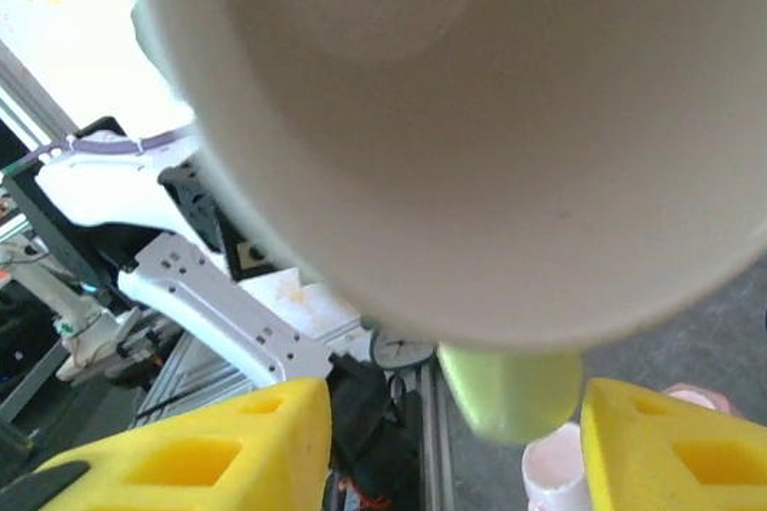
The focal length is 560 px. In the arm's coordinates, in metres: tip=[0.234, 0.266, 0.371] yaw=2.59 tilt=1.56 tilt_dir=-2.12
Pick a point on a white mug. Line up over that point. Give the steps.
White mug: at (553, 458)
Going straight down, the gripper lands at: (457, 403)
Gap right in the image ≈ -0.060 m (as if seen from straight overhead; perspective puts the point's pixel right of the landing spot)
Gap up in the image ≈ 0.190 m (as if seen from straight overhead; perspective puts the point's pixel below the landing spot)
Image right, in the arm's axes = (cos(yaw), sin(yaw)) = (cos(2.59), sin(2.59)) = (-0.852, 0.524)
Image up, in the arm's axes = (-sin(yaw), cos(yaw)) = (-0.524, -0.852)
Move = gap right × image right + gap up × image up = -0.060 × (-0.852, 0.524) + 0.190 × (-0.524, -0.852) = (-0.048, -0.193) m
Goal = tip + move = (0.234, 0.266) + (-0.048, -0.193) = (0.186, 0.073) m
Length of the move = √((-0.048)² + (-0.193)²) = 0.199 m
Lined up already (within 0.02 m)? 0.199 ≥ 0.02, so no
